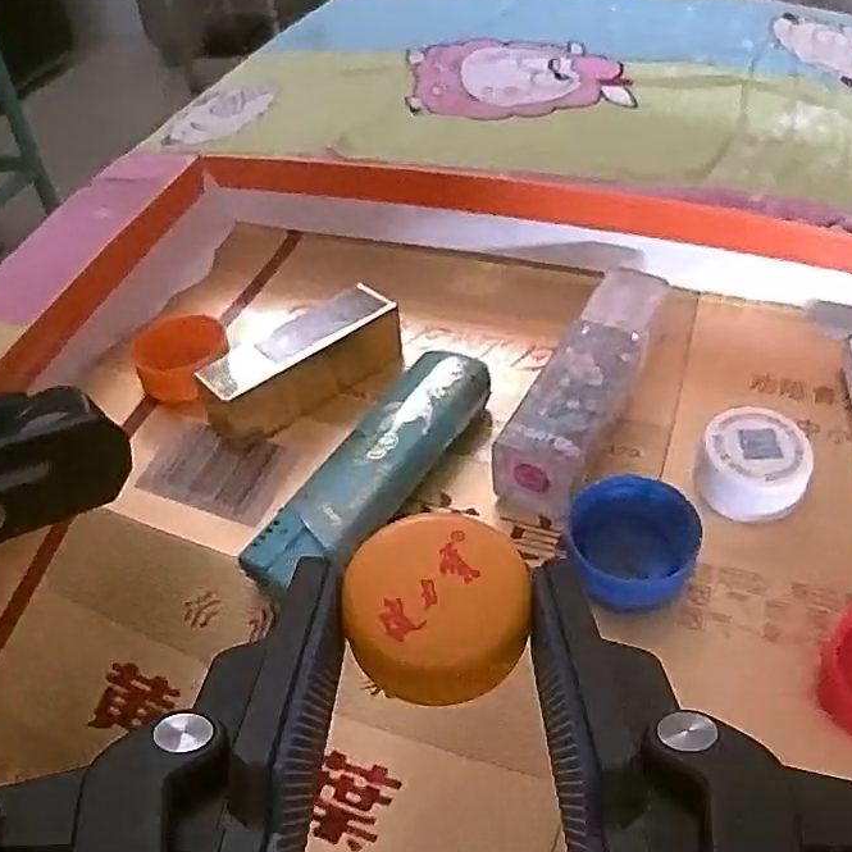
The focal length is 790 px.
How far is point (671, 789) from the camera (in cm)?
7.4
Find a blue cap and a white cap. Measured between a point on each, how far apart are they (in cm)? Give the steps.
Blue cap: at (632, 531), depth ~ 17.5 cm
White cap: at (752, 468), depth ~ 17.8 cm
Offset across the image ~ 3.4 cm
Depth offset = 17.8 - 17.5 = 0.3 cm
Distance = sqrt(offset across the image**2 + depth offset**2) = sqrt(3.4**2 + 0.3**2) = 3.4 cm
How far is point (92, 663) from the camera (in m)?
0.172
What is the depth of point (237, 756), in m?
0.076
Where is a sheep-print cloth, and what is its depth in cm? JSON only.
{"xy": [794, 114], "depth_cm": 33.4}
